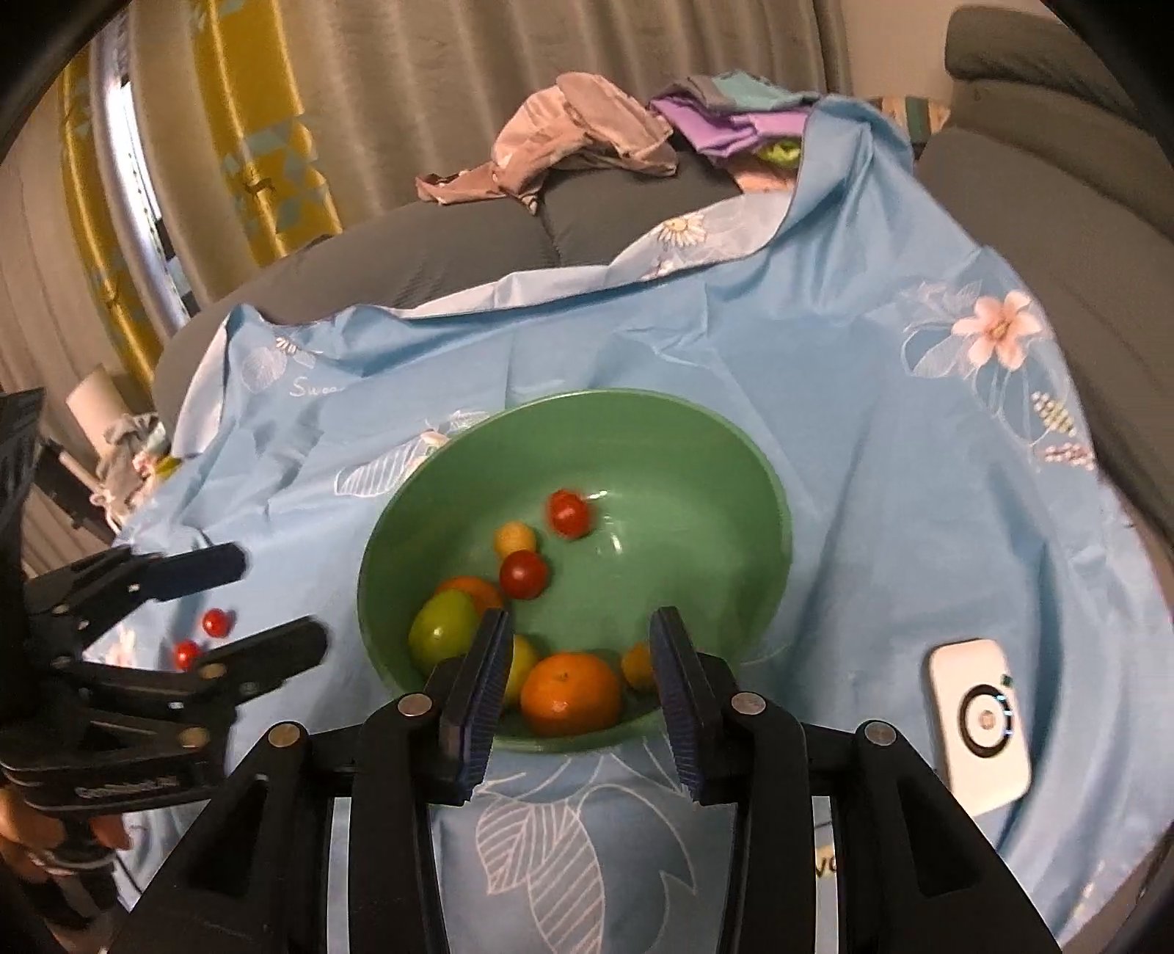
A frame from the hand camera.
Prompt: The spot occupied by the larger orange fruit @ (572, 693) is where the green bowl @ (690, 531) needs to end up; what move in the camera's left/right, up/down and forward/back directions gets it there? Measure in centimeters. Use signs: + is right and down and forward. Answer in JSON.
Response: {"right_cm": -6.8, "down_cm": 6.5, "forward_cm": -8.0}

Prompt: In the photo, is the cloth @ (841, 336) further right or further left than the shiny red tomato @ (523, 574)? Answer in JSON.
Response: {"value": "right"}

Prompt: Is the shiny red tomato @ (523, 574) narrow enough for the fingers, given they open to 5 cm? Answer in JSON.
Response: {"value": true}

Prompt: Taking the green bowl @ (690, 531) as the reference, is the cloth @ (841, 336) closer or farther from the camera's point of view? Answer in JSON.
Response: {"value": "farther"}

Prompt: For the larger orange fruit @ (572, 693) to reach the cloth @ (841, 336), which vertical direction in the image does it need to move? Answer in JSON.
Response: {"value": "up"}

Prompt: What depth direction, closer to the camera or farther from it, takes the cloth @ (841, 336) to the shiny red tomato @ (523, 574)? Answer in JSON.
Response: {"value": "closer"}

